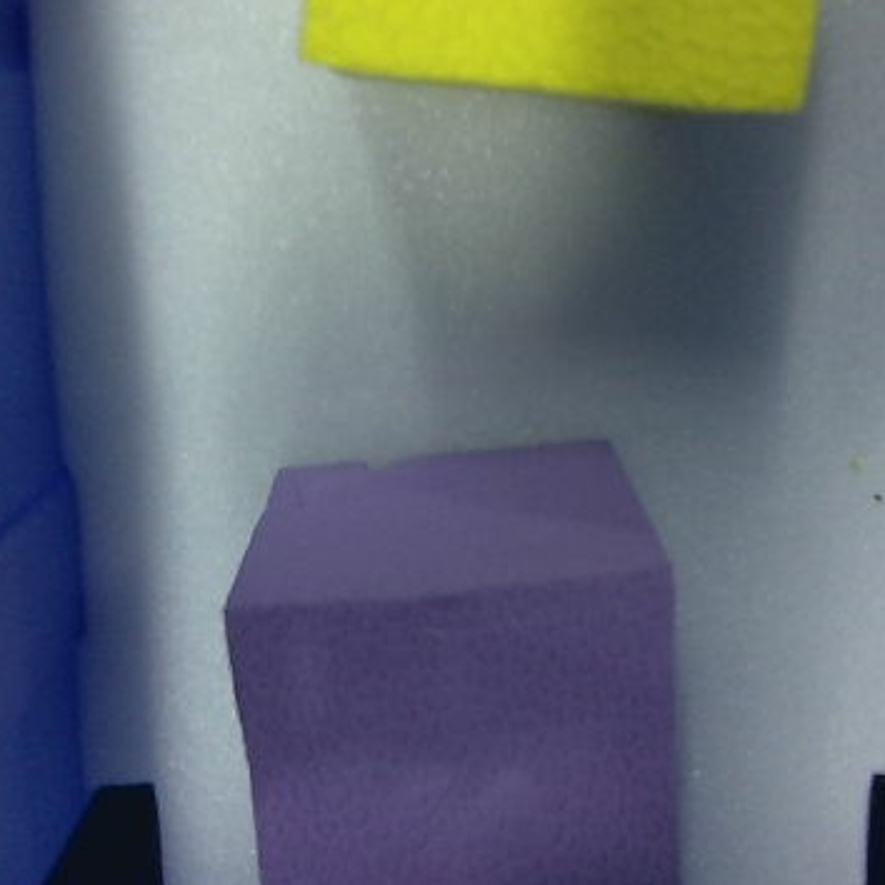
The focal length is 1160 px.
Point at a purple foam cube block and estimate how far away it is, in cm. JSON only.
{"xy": [461, 738], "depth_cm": 15.1}
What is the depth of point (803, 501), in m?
0.203
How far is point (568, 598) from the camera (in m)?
0.147
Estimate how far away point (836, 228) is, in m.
0.193
